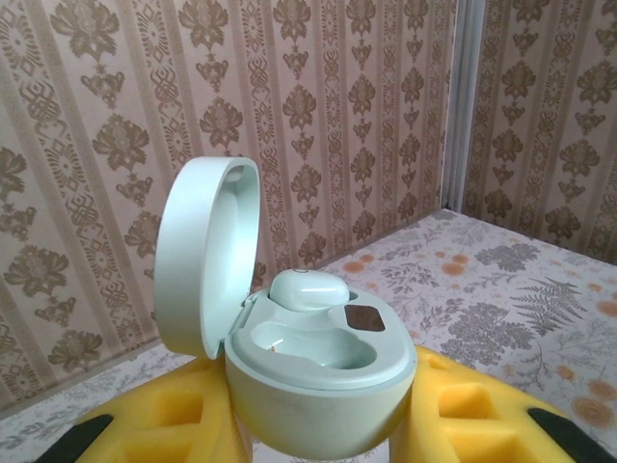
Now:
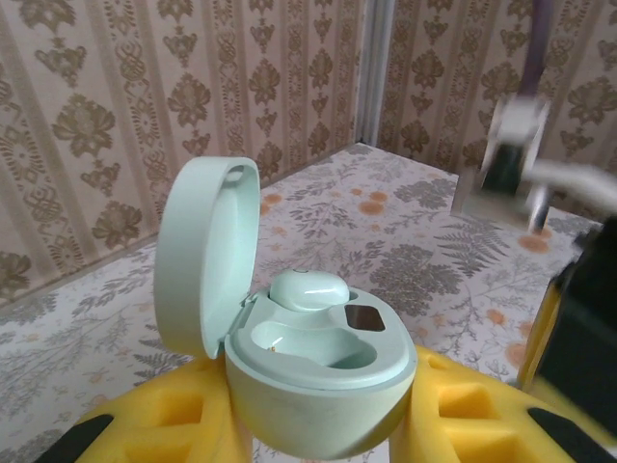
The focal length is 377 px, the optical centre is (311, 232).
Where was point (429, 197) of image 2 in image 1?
[508, 260]
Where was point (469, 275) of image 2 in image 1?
[542, 333]
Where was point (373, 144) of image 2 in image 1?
[458, 209]
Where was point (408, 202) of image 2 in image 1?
[488, 264]
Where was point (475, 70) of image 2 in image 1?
[553, 147]
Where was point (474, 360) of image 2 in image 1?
hidden
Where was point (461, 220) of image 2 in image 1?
[538, 283]
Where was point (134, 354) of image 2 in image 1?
hidden
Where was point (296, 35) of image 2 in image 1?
[389, 126]
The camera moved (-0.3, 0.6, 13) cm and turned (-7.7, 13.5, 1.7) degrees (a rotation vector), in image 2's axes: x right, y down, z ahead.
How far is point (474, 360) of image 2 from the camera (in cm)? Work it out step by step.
Match in image 1: hidden, so can't triangulate
Depth by eye ≈ 37.3 cm
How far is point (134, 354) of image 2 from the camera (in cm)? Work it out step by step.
Match in image 1: hidden, so can't triangulate
Depth by eye ≈ 36.8 cm
